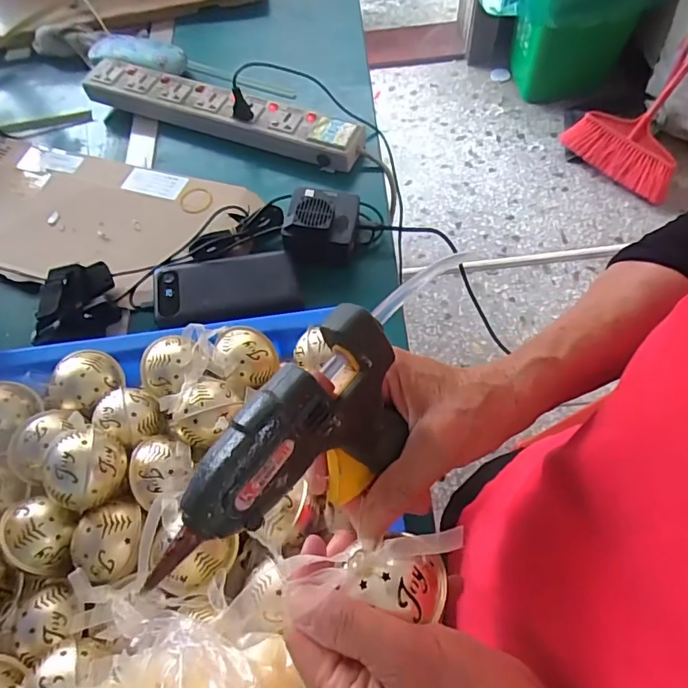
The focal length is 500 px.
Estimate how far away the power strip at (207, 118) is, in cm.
66.5
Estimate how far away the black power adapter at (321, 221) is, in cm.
55.4
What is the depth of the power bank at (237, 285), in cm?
53.2
